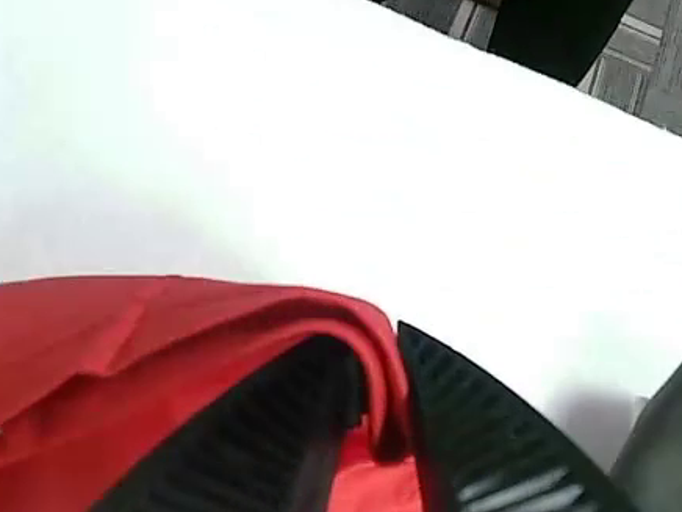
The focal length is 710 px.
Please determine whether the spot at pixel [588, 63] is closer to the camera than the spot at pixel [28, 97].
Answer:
No.
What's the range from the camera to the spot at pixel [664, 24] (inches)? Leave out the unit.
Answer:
52.4
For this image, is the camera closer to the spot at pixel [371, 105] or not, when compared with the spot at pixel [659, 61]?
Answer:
Yes.
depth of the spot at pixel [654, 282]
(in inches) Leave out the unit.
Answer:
10.1
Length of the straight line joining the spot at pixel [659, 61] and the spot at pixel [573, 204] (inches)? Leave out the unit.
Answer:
47.4
